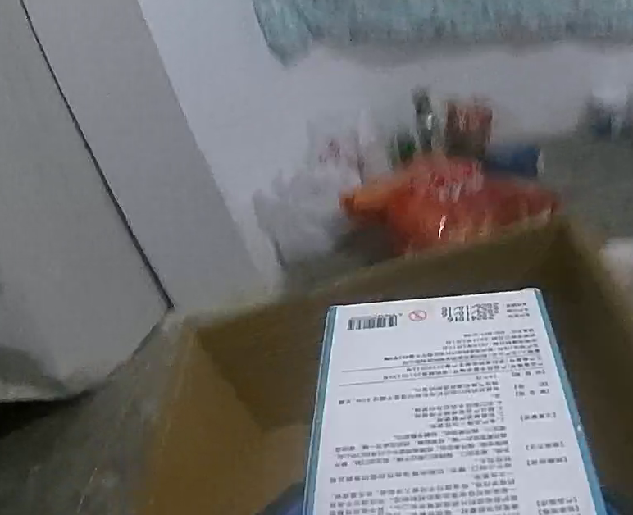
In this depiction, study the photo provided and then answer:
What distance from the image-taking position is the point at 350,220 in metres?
1.471

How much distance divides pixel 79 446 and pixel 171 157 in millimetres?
677

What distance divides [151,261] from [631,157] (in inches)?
49.41

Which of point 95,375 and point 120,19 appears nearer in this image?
point 120,19

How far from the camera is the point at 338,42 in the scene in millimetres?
1671

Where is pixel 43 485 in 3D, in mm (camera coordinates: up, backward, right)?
(-478, -1243, -646)

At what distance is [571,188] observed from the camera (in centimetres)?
141.8

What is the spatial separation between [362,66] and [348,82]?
0.205ft

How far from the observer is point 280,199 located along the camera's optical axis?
4.878 ft

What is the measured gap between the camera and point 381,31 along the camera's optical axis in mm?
1619

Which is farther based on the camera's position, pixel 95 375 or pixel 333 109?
pixel 333 109

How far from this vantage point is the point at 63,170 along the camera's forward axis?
1.328 m

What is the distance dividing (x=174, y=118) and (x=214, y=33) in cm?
29.0

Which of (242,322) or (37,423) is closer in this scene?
(242,322)

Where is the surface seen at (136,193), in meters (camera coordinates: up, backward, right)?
(0.160, -1.413, -0.428)

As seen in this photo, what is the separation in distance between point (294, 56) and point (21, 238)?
0.905 meters

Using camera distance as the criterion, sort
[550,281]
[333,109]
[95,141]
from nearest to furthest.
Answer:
1. [550,281]
2. [95,141]
3. [333,109]

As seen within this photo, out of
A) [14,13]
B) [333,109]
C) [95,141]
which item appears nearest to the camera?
[14,13]

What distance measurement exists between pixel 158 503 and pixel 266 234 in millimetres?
1232

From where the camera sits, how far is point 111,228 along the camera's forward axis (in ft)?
4.754

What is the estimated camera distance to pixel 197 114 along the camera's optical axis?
132.9 centimetres

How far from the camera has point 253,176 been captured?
152.7 cm

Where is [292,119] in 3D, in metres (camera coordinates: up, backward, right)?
(0.400, -1.759, -0.079)
